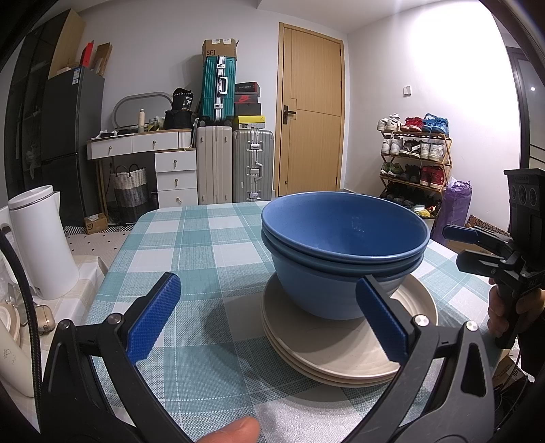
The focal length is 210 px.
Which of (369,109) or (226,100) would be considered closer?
(226,100)

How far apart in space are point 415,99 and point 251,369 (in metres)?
2.903

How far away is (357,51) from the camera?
2451mm

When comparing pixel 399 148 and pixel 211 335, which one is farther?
pixel 399 148

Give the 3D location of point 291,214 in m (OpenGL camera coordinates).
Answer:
(0.034, -0.003, -0.284)

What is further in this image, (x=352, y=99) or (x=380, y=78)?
(x=352, y=99)

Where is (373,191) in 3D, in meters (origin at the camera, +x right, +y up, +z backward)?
(1.534, 0.303, -2.720)

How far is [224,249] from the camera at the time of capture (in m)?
0.442

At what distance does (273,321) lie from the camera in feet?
0.683

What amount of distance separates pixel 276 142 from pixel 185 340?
276.9 centimetres

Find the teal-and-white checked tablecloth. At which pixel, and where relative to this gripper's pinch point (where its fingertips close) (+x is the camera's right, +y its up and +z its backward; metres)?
[191, 245], offset (-0.170, -0.041, -0.317)

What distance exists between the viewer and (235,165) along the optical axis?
6.689 feet

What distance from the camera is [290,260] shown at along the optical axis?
0.581 ft

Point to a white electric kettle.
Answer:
(41,242)

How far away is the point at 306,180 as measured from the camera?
307.1cm

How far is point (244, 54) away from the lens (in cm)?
215.9

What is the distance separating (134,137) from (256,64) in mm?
1796

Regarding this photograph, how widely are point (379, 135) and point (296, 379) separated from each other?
3060mm

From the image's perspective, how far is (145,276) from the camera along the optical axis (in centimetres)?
31.9
